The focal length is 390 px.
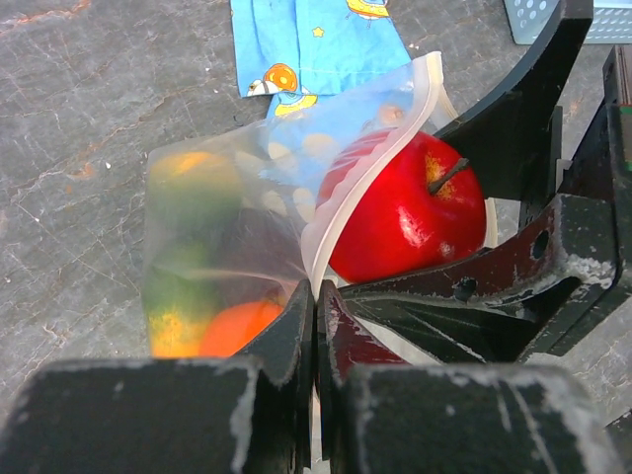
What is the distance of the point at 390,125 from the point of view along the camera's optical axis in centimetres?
17.0

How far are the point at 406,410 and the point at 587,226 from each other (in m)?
0.08

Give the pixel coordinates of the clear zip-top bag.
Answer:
(237, 198)

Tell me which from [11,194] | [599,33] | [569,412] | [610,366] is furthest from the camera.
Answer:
[599,33]

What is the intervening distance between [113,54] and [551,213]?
401mm

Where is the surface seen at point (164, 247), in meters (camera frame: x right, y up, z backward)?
(-0.138, -0.010, -0.336)

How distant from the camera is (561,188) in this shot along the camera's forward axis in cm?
14.0

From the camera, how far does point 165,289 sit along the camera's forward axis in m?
0.33

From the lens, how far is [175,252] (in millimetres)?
334

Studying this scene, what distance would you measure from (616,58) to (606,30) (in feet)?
1.60

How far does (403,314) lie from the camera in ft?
0.54

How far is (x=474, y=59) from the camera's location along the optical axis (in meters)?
0.47

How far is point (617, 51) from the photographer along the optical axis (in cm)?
12.9

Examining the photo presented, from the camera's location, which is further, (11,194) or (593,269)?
(11,194)

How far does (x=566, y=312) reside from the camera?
9.4cm

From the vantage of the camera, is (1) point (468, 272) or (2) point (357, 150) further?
(2) point (357, 150)

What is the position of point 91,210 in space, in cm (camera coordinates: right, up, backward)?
(-20.2, 2.2, -33.4)

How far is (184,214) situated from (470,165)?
0.24m
